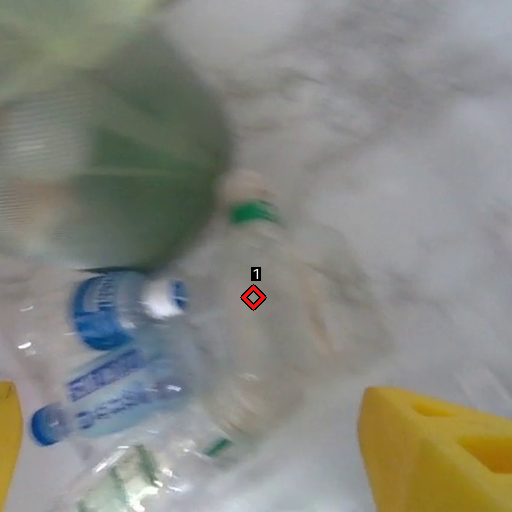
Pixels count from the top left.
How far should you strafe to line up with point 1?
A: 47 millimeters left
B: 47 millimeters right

B: 47 millimeters right

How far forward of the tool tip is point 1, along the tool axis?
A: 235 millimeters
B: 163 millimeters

A: 235 millimeters

